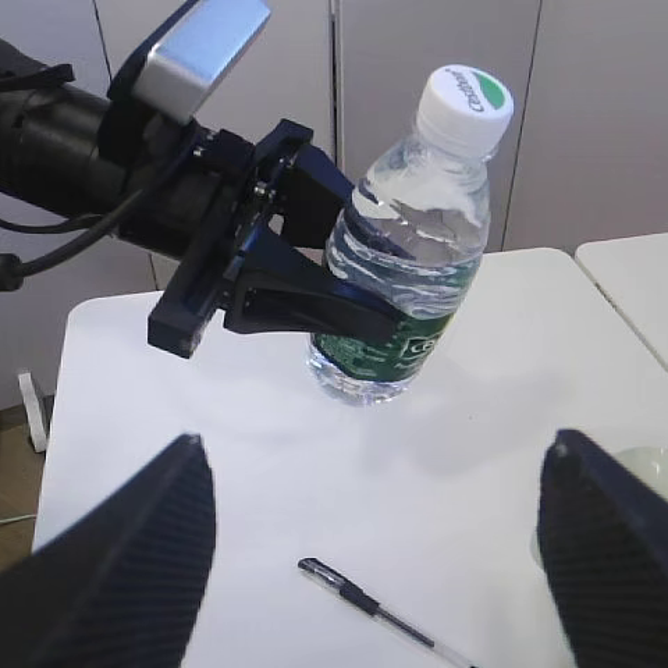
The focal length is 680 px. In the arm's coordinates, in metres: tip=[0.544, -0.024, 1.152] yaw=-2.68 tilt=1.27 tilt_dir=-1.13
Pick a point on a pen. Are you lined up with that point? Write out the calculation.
Pen: pixel (380, 608)
Spot straight below the gripper: below the image
Gap right in the image ≈ 0.034 m
Gap up in the image ≈ 0.154 m
Image right, in the arm's axes = (cos(yaw), sin(yaw)) = (cos(-2.68), sin(-2.68)) = (-0.895, -0.445)
Image up, in the arm's axes = (-sin(yaw), cos(yaw)) = (0.445, -0.895)
Move = gap right * image right + gap up * image up = 0.034 * (-0.895, -0.445) + 0.154 * (0.445, -0.895) = (0.038, -0.153) m
Goal = tip + move = (0.544, -0.024) + (0.038, -0.153) = (0.582, -0.177) m
Length of the move = sqrt(0.038^2 + (-0.153)^2) = 0.158 m
Lined up (within 0.02 m)? 0.158 >= 0.02, so no
